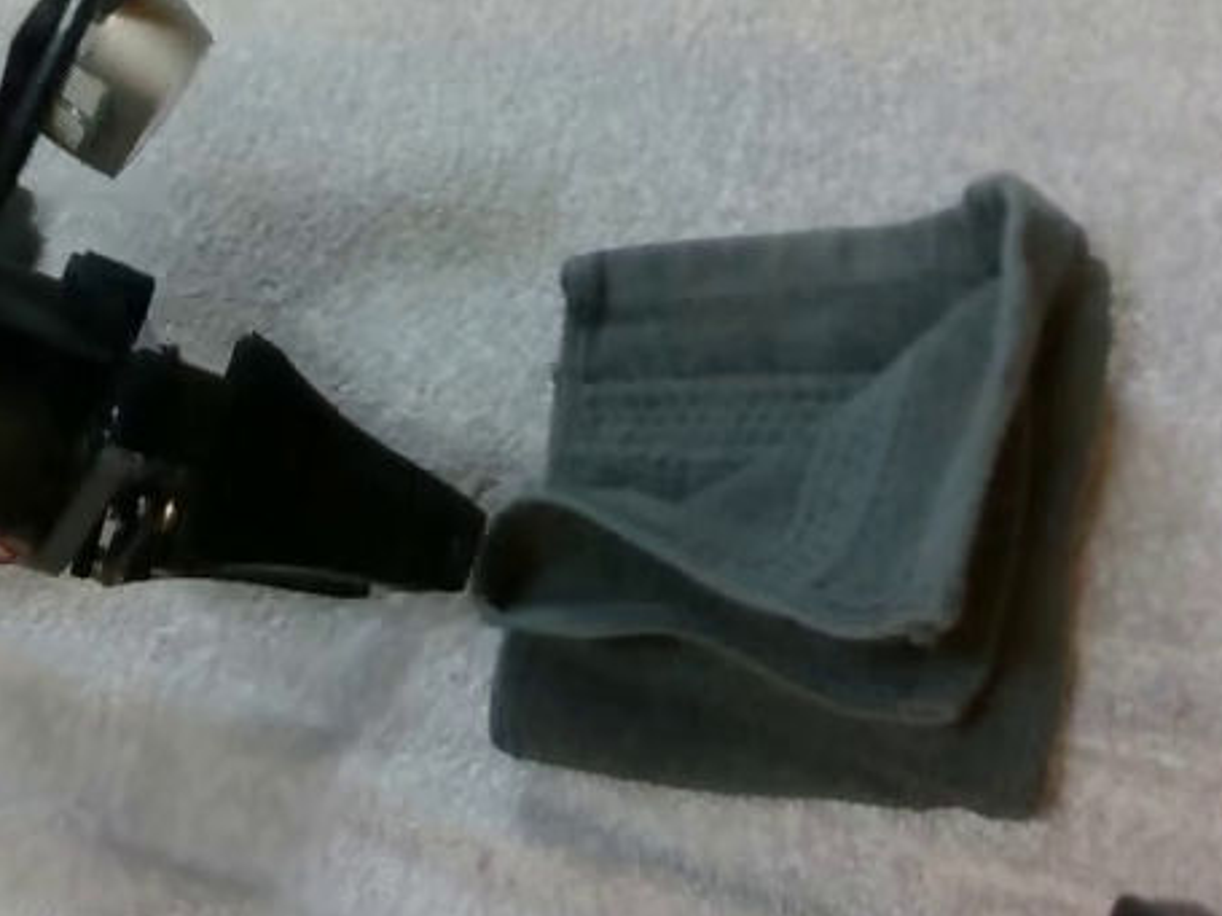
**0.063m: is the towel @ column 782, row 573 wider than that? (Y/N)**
Y

